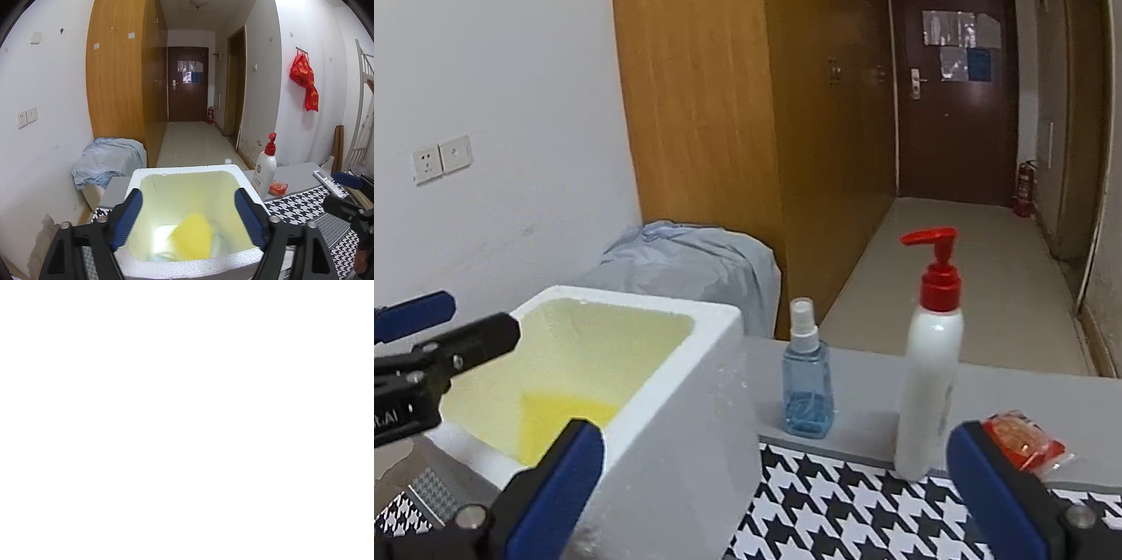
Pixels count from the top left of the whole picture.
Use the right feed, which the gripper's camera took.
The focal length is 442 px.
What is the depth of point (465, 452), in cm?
15.7
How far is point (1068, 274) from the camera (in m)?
2.09
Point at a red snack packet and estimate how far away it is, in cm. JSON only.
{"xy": [1022, 443], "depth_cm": 29.6}
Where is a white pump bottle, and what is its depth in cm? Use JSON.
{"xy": [929, 372], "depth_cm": 26.5}
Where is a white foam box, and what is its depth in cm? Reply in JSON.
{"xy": [660, 501], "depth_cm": 19.0}
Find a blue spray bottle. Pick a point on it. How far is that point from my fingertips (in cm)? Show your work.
Where the fingertips would meet: pixel (778, 421), depth ≈ 12.9 cm
Blue spray bottle: pixel (807, 379), depth ≈ 34.4 cm
Ahead = object depth - fingertip depth = 34.4 - 12.9 = 21.5 cm
Right of the fingertips ≈ 2.5 cm
Down from the fingertips ≈ 2.7 cm
Total distance = √(ahead² + right² + down²) = √(21.5² + 2.5² + 2.7²) = 21.8 cm
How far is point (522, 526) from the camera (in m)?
0.07
